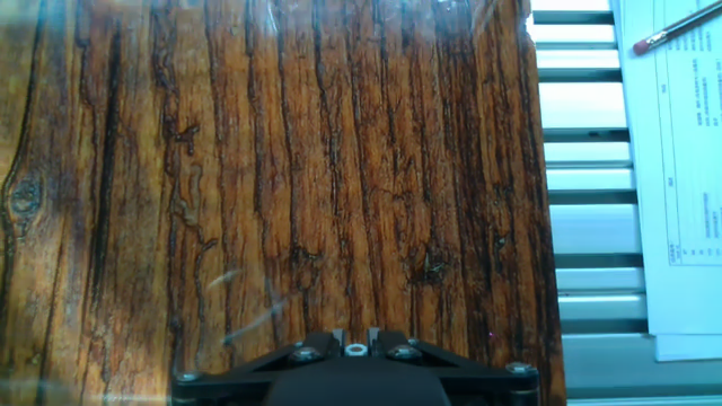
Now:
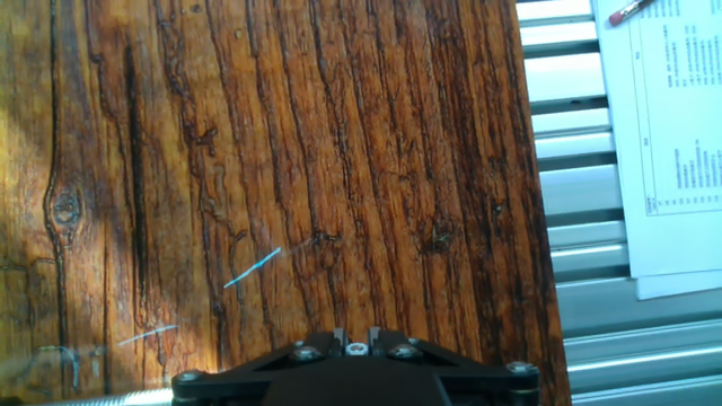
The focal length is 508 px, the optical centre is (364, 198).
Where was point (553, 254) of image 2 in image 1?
[560, 299]
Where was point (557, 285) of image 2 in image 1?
[563, 336]
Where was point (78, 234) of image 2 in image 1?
[34, 225]
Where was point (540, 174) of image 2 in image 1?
[551, 207]
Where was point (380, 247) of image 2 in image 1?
[365, 272]
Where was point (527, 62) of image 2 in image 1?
[542, 86]
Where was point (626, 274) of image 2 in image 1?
[643, 330]
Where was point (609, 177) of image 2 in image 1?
[628, 218]
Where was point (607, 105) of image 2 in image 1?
[628, 139]
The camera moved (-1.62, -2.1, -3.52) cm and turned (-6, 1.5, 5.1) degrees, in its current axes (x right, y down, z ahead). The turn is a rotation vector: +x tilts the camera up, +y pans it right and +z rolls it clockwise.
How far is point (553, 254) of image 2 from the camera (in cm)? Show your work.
Match in image 1: (560, 299)
Lens distortion: small
With the camera's turn undone = (560, 299) rotated by (6, -1.5, -5.1) degrees = (548, 227)
Shift in y = 227 − 254 = -27 px
Pixels from centre = 227 − 198 = 29 px
Depth = (focal length × move down − pixels from centre × move ahead) ÷ shift = (508 × (-2.1) − 29 × (-3.52)) ÷ (-27) = (-1066.8 − (-102.08)) ÷ (-27) = -964.72 ÷ (-27) = 35.7 cm
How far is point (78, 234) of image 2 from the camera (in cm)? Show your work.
Match in image 1: (34, 225)
Lens distortion: small
With the camera's turn undone = (34, 225) rotated by (6, -1.5, -5.1) degrees = (17, 202)
Shift in x = 17 − 78 = -61 px
Pixels from centre = 17 − 364 = -347 px
Depth = (focal length × move right − pixels from centre × move ahead) ÷ shift = (508 × (-1.62) − (-347) × (-3.52)) ÷ (-61) = (-822.96 − 1221.44) ÷ (-61) = -2044.4 ÷ (-61) = 33.5 cm
